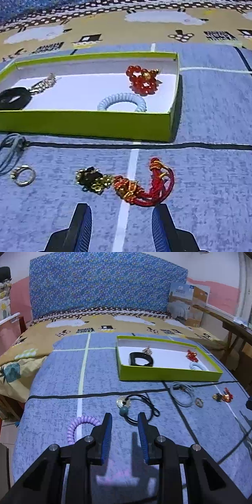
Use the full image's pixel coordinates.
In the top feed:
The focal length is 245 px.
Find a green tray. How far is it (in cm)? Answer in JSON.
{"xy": [66, 125], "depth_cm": 24.5}
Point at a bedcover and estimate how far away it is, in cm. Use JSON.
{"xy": [221, 201], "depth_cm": 17.3}
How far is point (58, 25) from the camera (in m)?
0.986
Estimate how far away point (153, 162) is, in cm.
19.6
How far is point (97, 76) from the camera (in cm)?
35.4
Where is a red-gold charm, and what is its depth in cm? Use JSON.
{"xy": [138, 191], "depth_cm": 18.7}
